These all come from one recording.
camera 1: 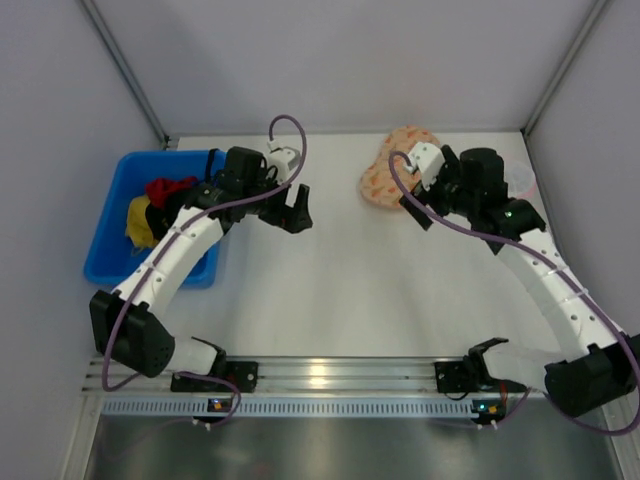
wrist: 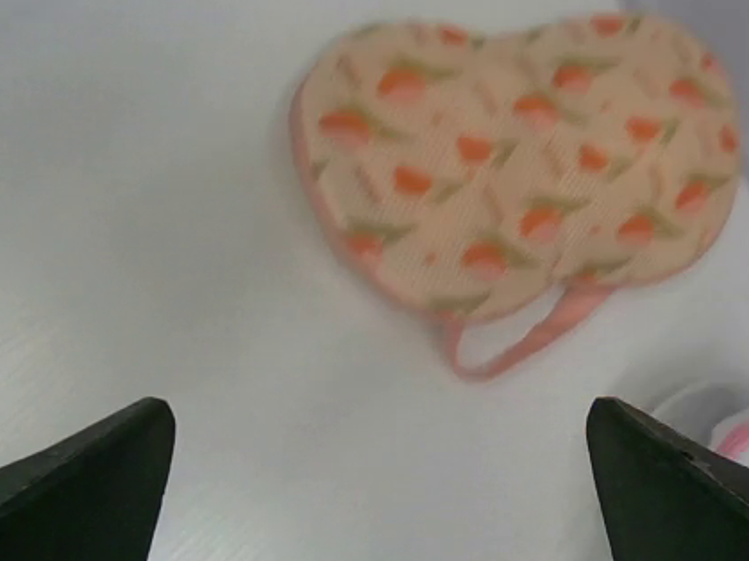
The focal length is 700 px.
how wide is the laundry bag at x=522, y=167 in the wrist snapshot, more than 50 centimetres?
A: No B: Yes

A: No

